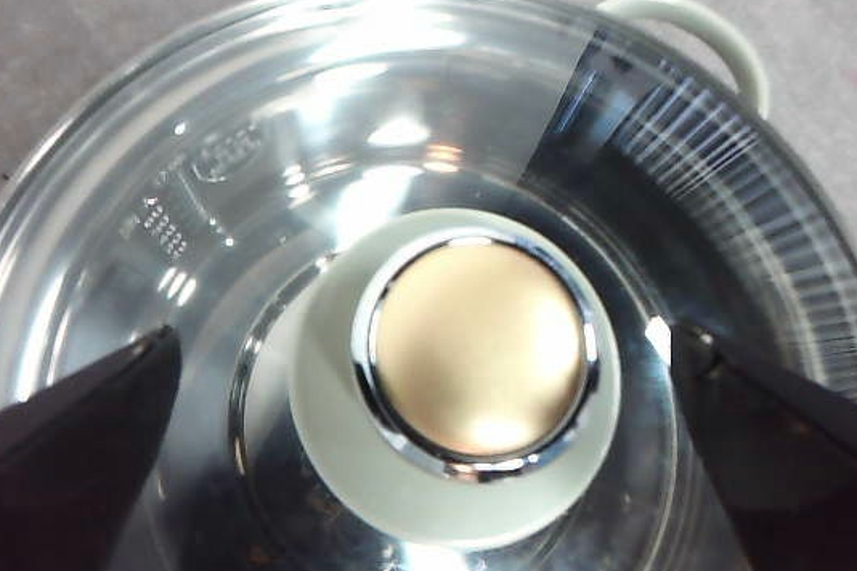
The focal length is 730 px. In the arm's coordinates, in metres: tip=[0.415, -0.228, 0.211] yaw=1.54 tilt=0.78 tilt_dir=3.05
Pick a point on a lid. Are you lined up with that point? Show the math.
Lid: pixel (254, 166)
Spot straight below the gripper: (425, 345)
Gap right in the picture: about -0.049 m
Gap up in the picture: about 0.074 m
Picture right, in the arm's axes = (cos(yaw), sin(yaw)) = (cos(1.54), sin(1.54)) = (0.031, 1.000)
Picture up, in the arm's axes = (-sin(yaw), cos(yaw)) = (-1.000, 0.031)
Move = gap right * picture right + gap up * picture up = -0.049 * (0.031, 1.000) + 0.074 * (-1.000, 0.031) = (-0.076, -0.047) m
Goal = tip + move = (0.415, -0.228) + (-0.076, -0.047) = (0.339, -0.275) m
Distance to move = sqrt((-0.076)^2 + (-0.047)^2) = 0.089 m
Lined up (within 0.02 m)? 0.089 >= 0.02, so no
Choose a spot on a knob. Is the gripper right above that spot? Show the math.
Knob: pixel (474, 372)
Spot straight below the gripper: (425, 345)
Gap right in the picture: about 0.008 m
Gap up in the picture: about -0.005 m
Picture right, in the arm's axes = (cos(yaw), sin(yaw)) = (cos(1.54), sin(1.54)) = (0.031, 1.000)
Picture up, in the arm's axes = (-sin(yaw), cos(yaw)) = (-1.000, 0.031)
Move = gap right * picture right + gap up * picture up = 0.008 * (0.031, 1.000) + (-0.005) * (-1.000, 0.031) = (0.005, 0.008) m
Goal = tip + move = (0.415, -0.228) + (0.005, 0.008) = (0.420, -0.220) m
Distance to move = sqrt(0.005^2 + 0.008^2) = 0.009 m
Lined up (within 0.02 m)? 0.009 < 0.02, so yes
